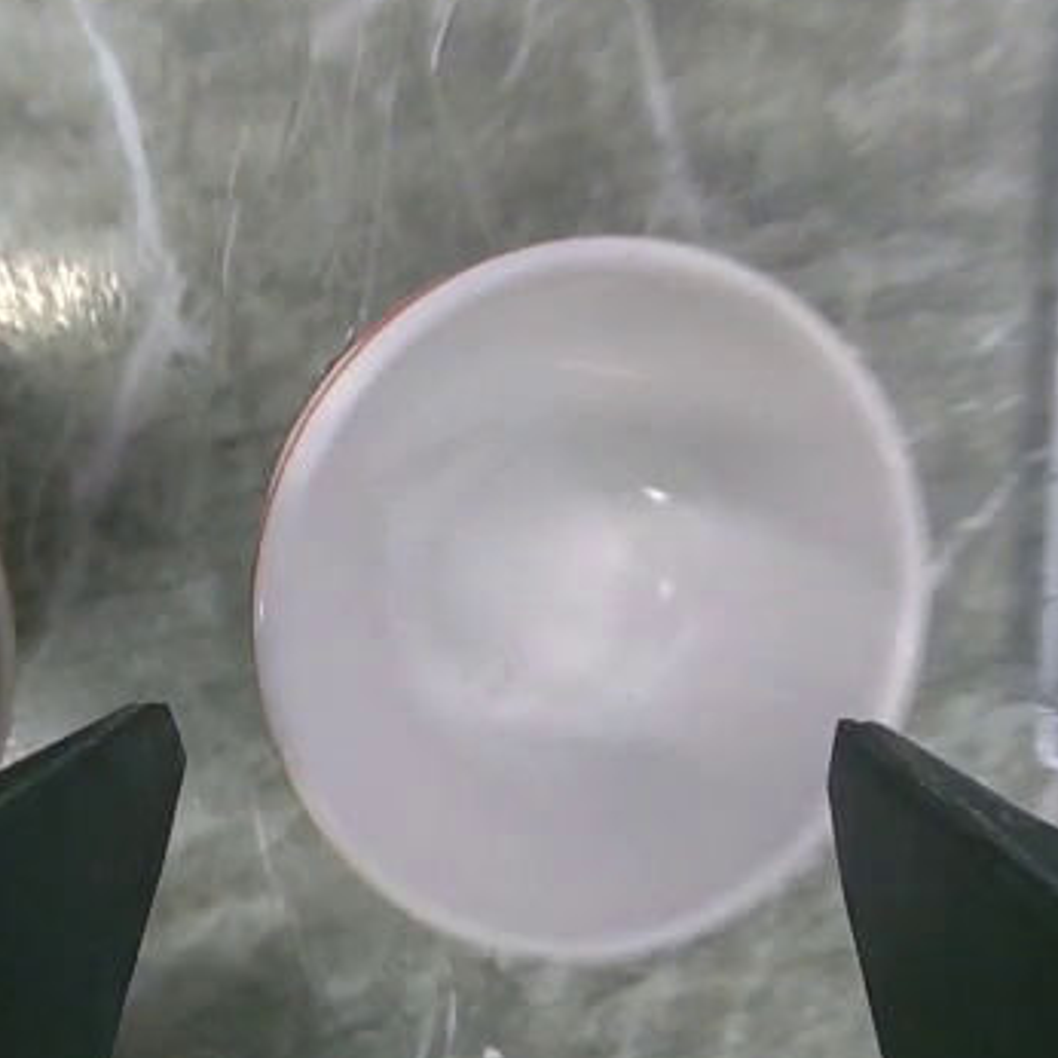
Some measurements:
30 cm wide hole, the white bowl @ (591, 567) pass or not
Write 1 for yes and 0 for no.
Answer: 1
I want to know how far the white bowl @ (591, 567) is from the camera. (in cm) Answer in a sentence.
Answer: The z-distance from the camera to the white bowl @ (591, 567) is 27.1 cm.
